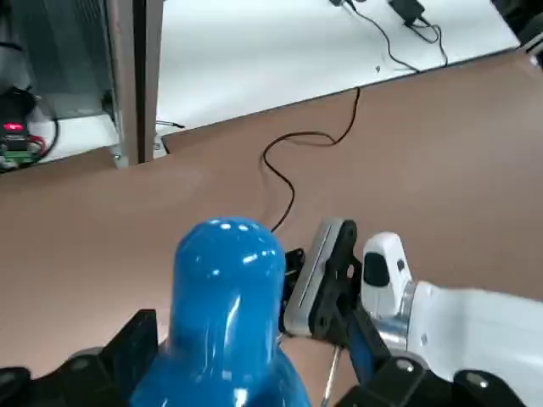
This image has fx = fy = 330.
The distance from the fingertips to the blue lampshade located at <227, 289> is 3.2cm.
